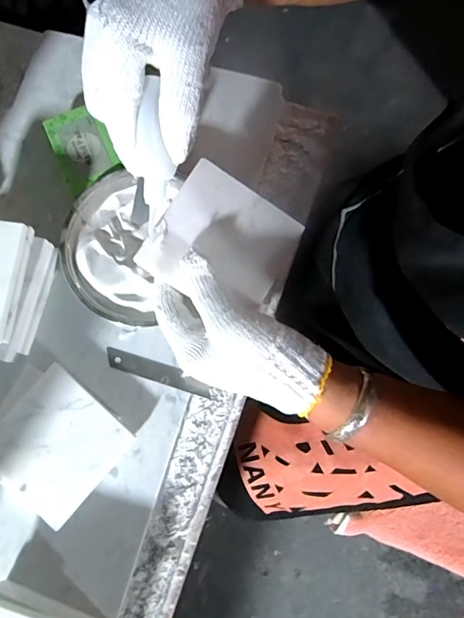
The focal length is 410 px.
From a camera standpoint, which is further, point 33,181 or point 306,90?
point 306,90

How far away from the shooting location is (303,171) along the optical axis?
0.445 m

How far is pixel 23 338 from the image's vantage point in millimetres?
326

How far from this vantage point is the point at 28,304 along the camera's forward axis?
0.325 m

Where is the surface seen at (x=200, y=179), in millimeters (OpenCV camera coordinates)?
(-29, -100, 324)

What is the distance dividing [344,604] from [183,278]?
107.6cm

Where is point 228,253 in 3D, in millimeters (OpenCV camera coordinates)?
(-7, -41, 317)

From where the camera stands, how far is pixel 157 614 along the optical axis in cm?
34.1

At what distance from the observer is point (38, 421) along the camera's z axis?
33.2 centimetres

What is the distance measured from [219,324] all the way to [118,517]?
0.204 metres

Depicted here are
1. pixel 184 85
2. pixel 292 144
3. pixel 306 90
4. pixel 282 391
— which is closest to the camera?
pixel 184 85

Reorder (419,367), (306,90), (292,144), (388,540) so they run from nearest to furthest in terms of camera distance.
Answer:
(419,367) → (292,144) → (388,540) → (306,90)

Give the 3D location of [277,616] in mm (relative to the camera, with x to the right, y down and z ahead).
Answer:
(95, 744, 1018)

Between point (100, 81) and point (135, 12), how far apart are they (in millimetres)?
43

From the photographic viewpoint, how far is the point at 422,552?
1.702 ft

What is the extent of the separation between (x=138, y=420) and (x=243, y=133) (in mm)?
311

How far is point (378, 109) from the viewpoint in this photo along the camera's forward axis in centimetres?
136.3

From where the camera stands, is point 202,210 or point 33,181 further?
point 33,181

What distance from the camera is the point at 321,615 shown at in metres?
1.028

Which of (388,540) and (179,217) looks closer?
(179,217)

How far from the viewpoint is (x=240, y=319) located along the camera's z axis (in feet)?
0.923

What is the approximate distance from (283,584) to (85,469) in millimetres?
901

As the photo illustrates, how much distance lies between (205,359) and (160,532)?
17.8 centimetres
